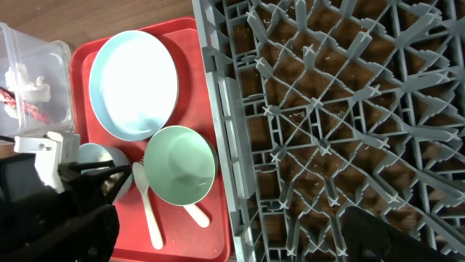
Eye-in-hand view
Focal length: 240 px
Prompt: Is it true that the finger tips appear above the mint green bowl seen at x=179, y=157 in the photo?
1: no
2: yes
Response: 1

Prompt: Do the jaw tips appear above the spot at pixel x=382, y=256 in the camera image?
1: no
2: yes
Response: 2

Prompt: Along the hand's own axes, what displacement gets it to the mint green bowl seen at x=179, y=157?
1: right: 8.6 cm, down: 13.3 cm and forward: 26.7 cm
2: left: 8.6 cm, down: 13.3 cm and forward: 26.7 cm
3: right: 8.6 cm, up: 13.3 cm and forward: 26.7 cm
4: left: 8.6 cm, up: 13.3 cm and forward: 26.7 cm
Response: 2

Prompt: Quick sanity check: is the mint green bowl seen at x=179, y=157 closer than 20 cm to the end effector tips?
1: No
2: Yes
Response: 1

